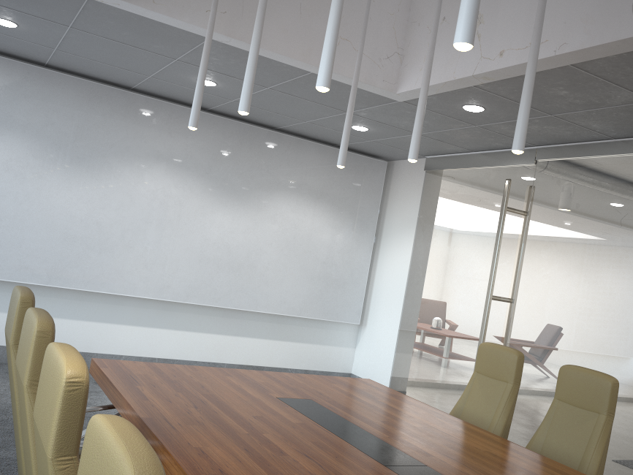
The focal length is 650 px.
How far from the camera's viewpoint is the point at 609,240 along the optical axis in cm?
638

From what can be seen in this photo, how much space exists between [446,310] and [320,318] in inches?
76.4

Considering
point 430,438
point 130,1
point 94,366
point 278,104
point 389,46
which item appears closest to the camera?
point 430,438

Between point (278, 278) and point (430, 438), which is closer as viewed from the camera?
point (430, 438)

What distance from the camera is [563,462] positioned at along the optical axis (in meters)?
4.24

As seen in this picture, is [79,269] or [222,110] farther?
[222,110]

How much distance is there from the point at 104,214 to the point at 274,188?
2.29 m

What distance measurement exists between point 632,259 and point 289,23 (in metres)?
3.84

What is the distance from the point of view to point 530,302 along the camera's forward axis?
710 cm

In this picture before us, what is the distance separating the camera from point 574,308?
6600 mm

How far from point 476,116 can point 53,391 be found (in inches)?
216

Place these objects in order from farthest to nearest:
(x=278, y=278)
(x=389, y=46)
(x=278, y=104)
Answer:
(x=278, y=278) → (x=278, y=104) → (x=389, y=46)

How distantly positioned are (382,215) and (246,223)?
2278mm

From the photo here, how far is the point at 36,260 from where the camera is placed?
7.47 meters

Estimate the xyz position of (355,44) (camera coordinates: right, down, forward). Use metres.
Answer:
(0.35, -1.75, 5.90)

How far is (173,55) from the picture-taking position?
6.20 m

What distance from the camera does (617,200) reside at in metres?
6.39

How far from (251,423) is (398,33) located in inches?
162

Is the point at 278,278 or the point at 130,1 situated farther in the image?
the point at 278,278

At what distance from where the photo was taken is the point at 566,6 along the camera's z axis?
4504 millimetres

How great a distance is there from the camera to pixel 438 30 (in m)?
5.73

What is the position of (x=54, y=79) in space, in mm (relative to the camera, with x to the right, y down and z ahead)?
(-3023, -1825, 7456)

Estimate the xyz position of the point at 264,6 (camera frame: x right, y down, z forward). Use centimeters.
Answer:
(-32, -144, 403)
